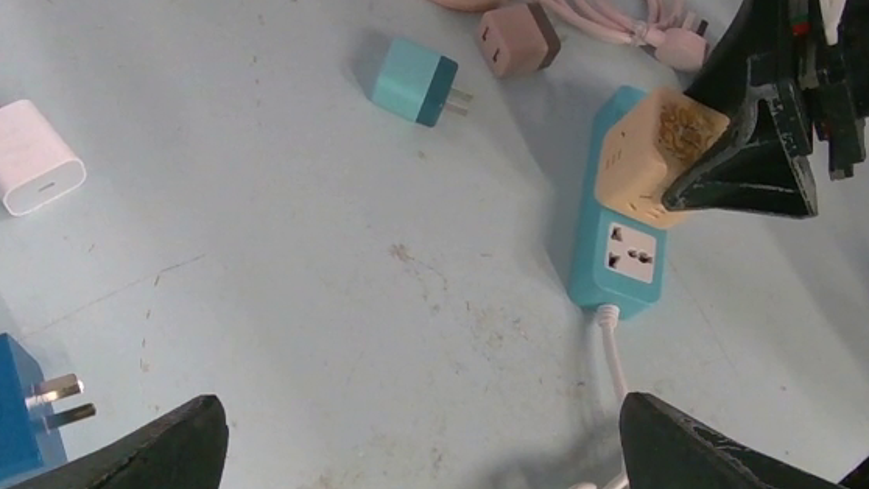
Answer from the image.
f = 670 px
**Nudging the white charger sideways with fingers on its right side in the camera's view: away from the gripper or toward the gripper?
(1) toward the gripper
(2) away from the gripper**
2

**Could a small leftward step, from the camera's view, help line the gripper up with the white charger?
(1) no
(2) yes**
2

